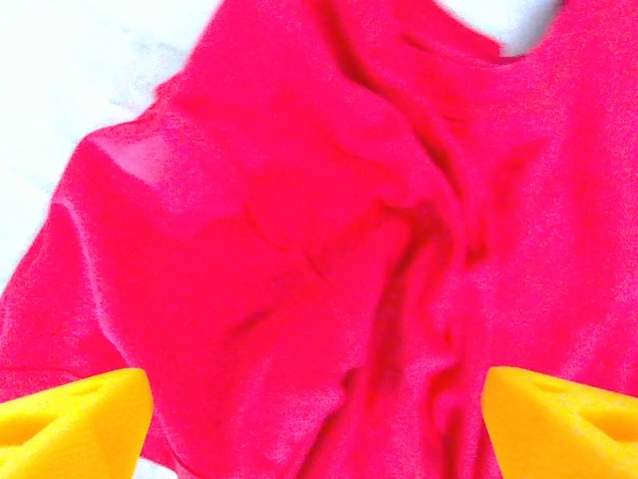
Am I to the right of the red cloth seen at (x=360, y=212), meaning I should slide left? No.
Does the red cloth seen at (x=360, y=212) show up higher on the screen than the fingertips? Yes.
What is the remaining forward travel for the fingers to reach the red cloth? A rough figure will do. 130 mm forward.
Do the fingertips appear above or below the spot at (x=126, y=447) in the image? Above.
